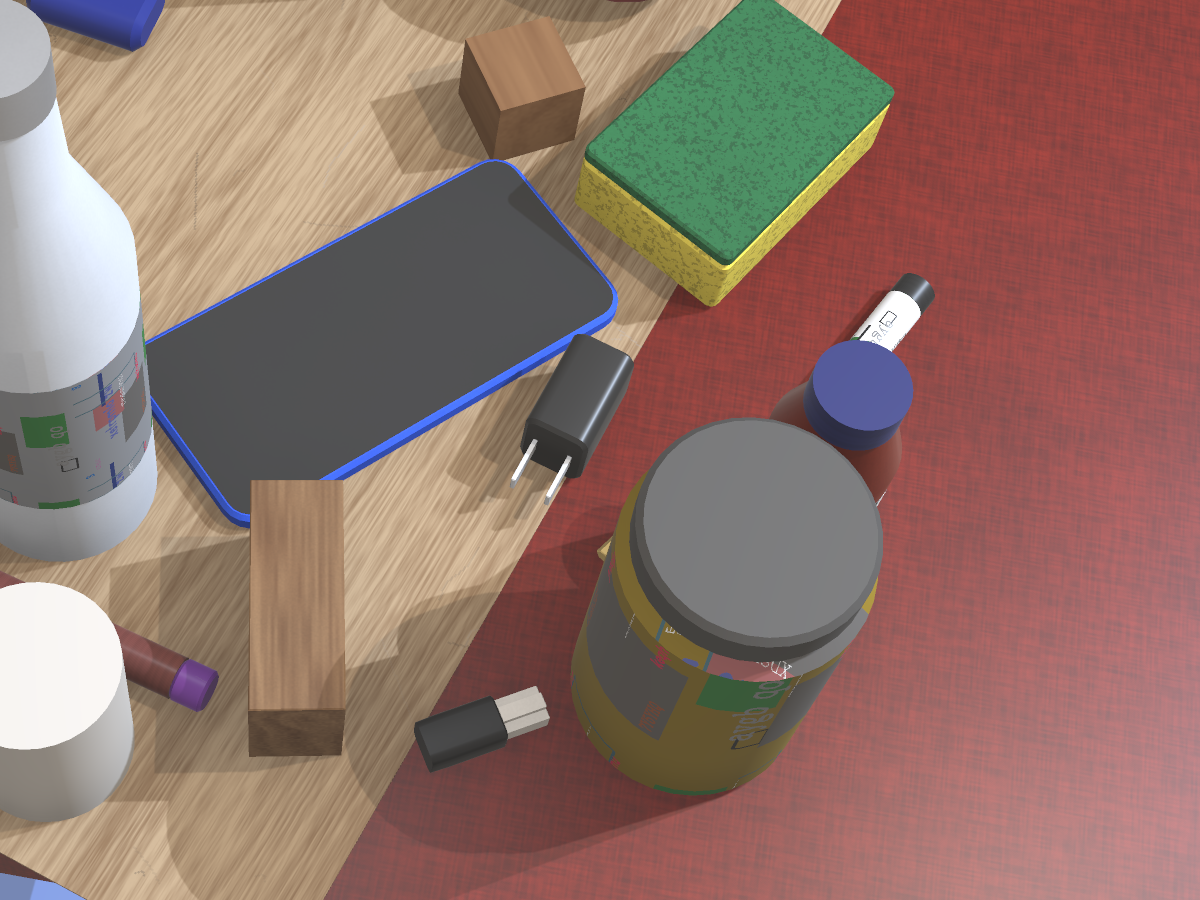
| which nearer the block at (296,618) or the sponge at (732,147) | the block |
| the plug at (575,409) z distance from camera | 724 mm |
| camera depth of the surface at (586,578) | 729 mm |
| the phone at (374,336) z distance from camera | 749 mm |
